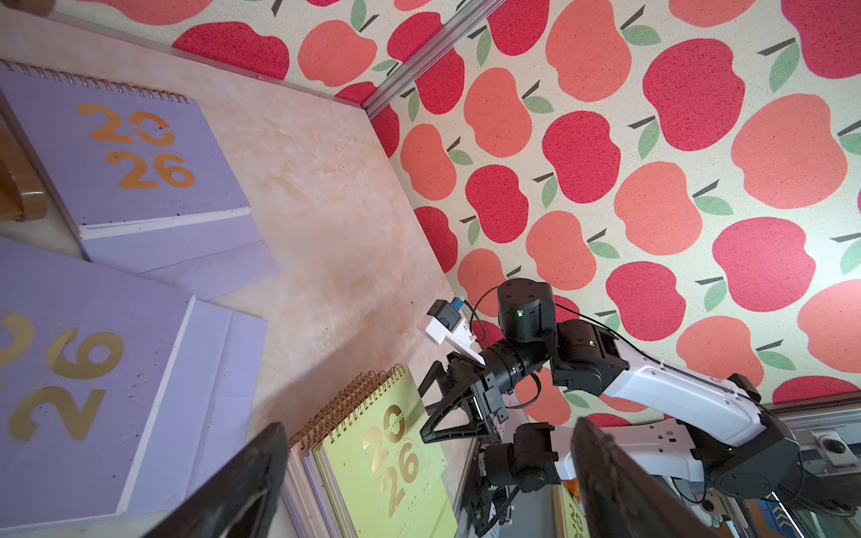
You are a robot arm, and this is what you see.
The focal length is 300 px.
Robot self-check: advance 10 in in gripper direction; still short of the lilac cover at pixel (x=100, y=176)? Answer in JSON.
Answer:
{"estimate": false}
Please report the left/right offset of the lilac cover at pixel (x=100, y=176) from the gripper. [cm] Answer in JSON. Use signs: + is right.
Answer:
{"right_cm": -27.3}
